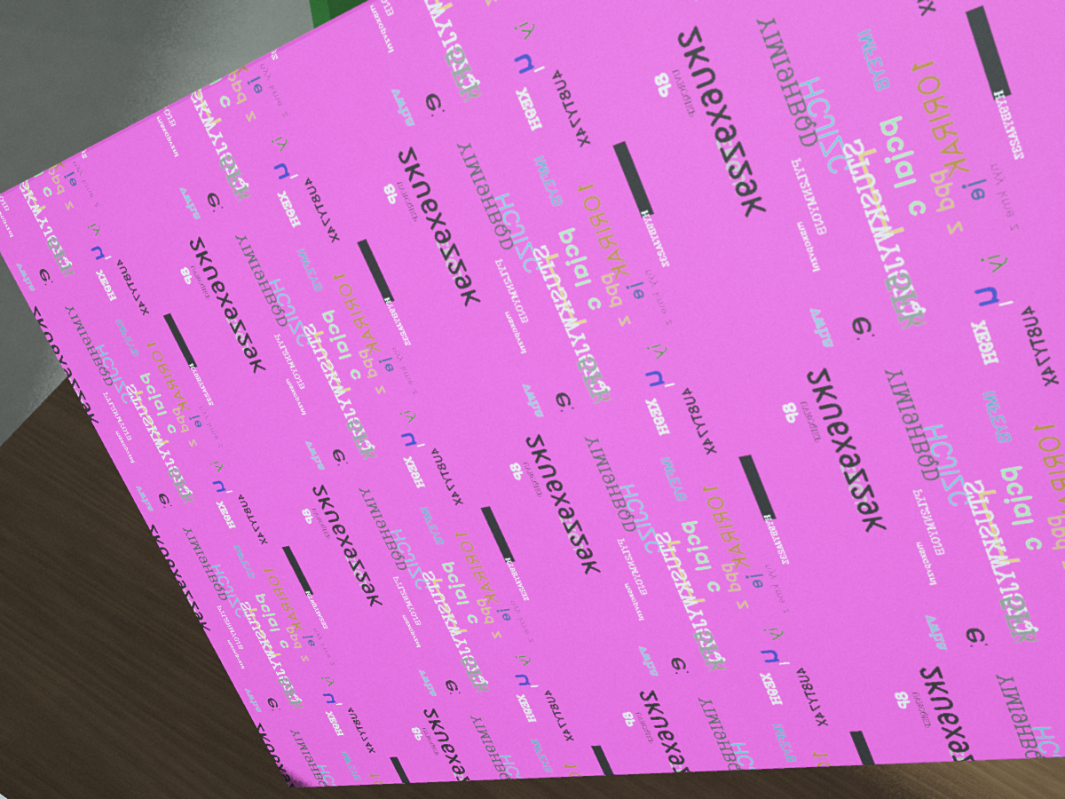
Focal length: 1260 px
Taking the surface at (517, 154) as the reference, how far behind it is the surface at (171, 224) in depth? 5cm.
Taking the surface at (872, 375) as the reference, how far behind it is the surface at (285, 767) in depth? 14cm.
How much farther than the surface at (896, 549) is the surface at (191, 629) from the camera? 30cm.
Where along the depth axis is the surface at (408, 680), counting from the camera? 33cm.
